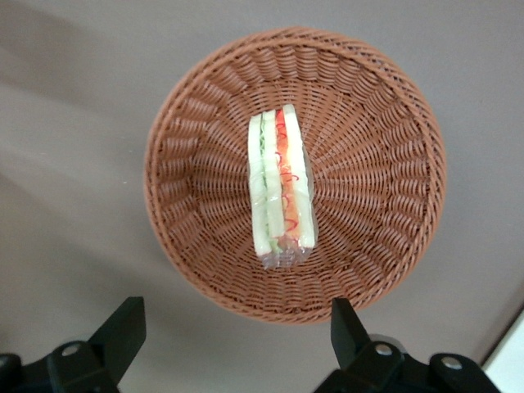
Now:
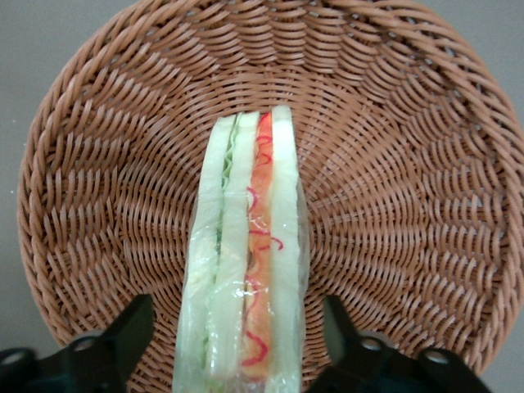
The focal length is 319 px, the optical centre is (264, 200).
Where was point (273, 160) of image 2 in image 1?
[287, 136]
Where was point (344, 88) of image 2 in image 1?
[324, 87]
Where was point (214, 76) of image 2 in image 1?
[244, 92]
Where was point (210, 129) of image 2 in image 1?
[246, 124]
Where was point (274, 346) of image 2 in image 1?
[300, 222]
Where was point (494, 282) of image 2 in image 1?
[426, 190]
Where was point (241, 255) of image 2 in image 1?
[278, 185]
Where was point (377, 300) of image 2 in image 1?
[364, 218]
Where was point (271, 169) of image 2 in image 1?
[287, 141]
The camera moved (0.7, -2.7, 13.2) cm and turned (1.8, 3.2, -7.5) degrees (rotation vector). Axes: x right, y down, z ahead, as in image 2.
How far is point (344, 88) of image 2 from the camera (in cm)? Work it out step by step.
Match in image 1: (324, 87)
Lens distortion: small
With the camera's turn undone = (324, 87) rotated by (-1.8, -3.2, 7.5) degrees = (319, 107)
Shift in x = 319 − 344 = -25 px
Pixels from centre = 319 − 264 = 55 px
Depth = (focal length × move right − pixels from centre × move ahead) ÷ shift = (319 × 0.7 − 55 × 13.2) ÷ (-25) = (223.3 − 726) ÷ (-25) = -502.7 ÷ (-25) = 20.1 cm
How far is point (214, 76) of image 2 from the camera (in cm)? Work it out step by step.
Match in image 1: (244, 92)
Lens distortion: small
With the camera's turn undone = (244, 92) rotated by (-1.8, -3.2, 7.5) degrees = (240, 100)
Shift in x = 240 − 214 = 26 px
Pixels from centre = 240 − 264 = -24 px
Depth = (focal length × move right − pixels from centre × move ahead) ÷ shift = (319 × 0.7 − (-24) × 13.2) ÷ 26 = (223.3 − (-316.8)) ÷ 26 = 540.1 ÷ 26 = 20.8 cm
